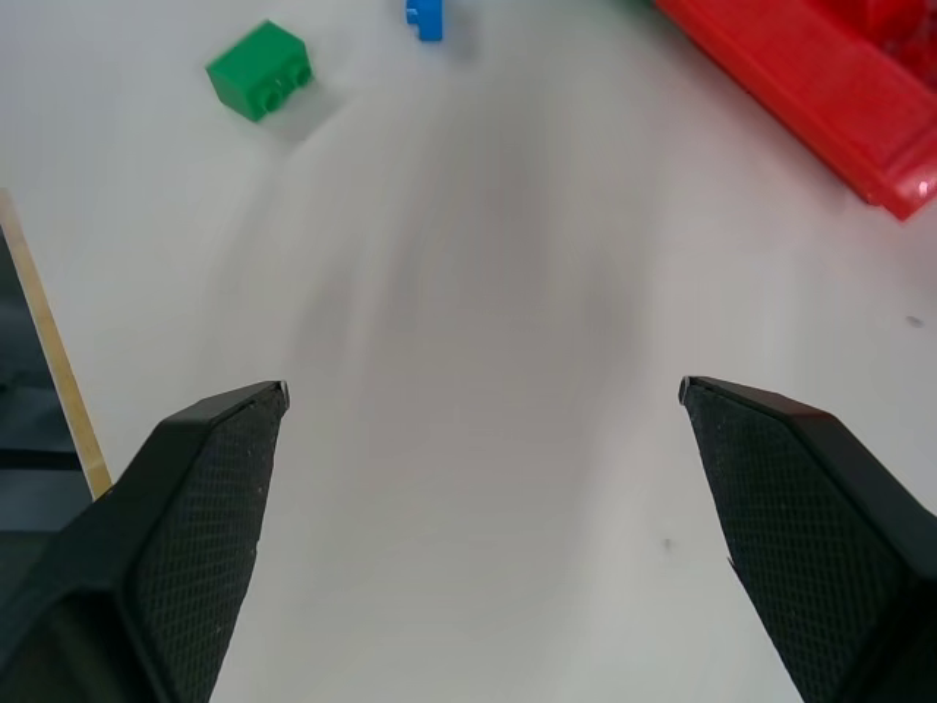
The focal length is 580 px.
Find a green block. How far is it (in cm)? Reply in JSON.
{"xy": [259, 69], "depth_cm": 20.2}
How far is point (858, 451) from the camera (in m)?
0.068
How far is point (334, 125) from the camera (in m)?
0.215
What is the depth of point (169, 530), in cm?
6.0
